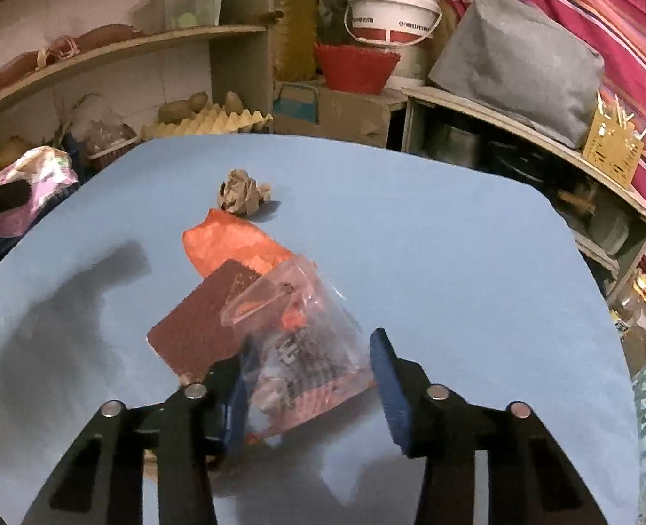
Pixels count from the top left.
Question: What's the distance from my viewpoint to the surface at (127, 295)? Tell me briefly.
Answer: Close to 0.188 metres.

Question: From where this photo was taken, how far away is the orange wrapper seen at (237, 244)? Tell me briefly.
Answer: Looks like 0.233 metres.

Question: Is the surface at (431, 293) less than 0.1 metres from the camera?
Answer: no

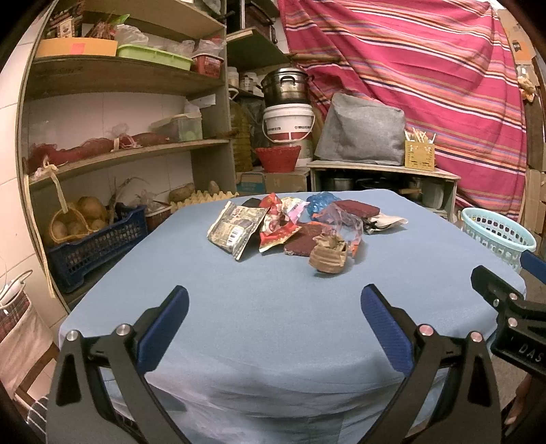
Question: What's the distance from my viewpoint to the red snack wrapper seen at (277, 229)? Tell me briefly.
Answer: Close to 0.339 metres.

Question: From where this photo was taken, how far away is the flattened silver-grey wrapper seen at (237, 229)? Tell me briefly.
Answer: Looks like 0.341 metres.

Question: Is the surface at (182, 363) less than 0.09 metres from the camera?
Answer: no

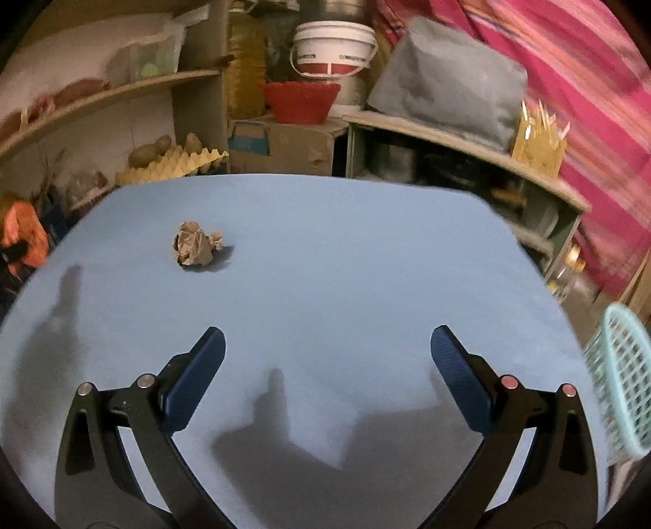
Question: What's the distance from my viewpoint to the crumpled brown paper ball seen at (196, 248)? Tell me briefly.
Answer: Close to 0.207 metres.

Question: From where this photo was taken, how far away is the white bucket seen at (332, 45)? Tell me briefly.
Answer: Looks like 0.606 metres.

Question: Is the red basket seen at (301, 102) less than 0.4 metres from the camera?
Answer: no

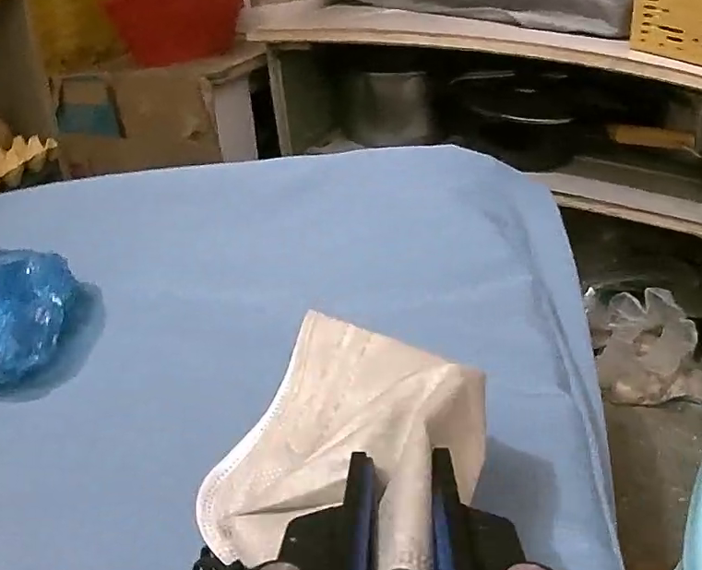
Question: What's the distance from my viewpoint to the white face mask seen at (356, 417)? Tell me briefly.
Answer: Close to 0.140 metres.

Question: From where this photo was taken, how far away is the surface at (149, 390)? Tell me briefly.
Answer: Looks like 0.257 metres.

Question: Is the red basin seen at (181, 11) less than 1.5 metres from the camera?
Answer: yes

